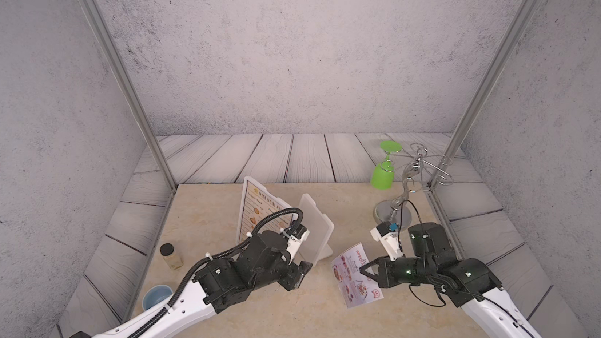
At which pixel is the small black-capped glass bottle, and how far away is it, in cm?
(167, 250), 91.0 cm
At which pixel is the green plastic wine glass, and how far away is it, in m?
(382, 174), 1.024 m
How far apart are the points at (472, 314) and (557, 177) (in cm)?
49.3
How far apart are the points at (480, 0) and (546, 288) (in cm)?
79.9
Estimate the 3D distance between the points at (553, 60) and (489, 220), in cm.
47.7
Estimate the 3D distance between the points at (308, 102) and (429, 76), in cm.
40.7
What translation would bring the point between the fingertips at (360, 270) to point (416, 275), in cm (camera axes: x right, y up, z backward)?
9.0, 1.8, 11.9
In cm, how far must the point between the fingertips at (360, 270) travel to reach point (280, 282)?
22.1
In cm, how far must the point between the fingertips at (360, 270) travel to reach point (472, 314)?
27.0
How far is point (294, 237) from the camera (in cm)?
59.1
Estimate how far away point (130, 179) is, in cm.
95.2
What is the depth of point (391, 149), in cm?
95.6
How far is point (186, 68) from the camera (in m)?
0.89
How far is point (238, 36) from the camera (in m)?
0.82
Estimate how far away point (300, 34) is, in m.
0.82
